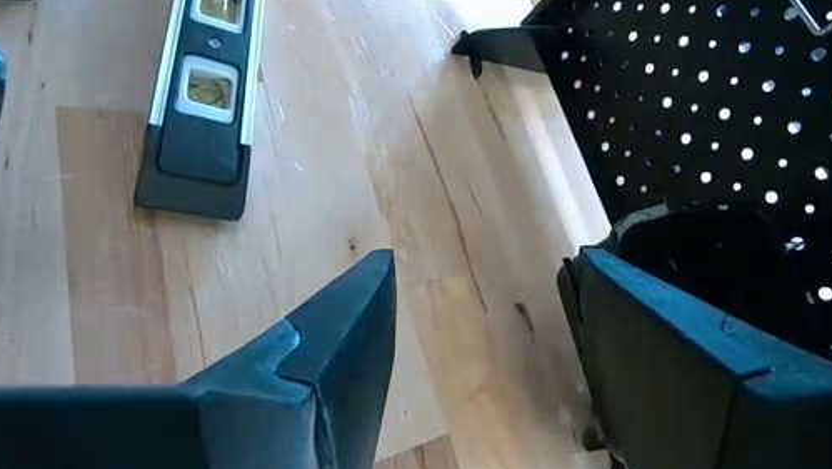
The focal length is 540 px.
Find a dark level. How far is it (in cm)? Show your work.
Position in the image: (207, 52)
Edges: (167, 37), (257, 51)
Size in the image = √((257 − 167)² + (51 − 37)²) = 91 px
Physical size ≈ 3.9 cm
Depth = focal length × physical size / size in the image = 540 × 3.9 / 91 = 23.1 cm
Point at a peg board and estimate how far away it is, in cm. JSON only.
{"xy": [762, 94], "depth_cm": 27.6}
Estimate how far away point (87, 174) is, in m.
0.20
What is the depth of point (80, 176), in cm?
19.9
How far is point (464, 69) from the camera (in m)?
0.37
